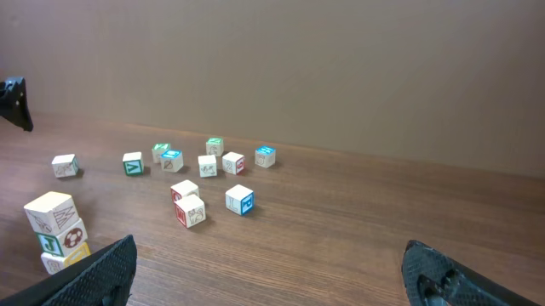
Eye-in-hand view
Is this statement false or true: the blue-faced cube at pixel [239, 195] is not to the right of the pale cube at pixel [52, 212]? false
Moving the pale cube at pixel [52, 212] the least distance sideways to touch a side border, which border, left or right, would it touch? left
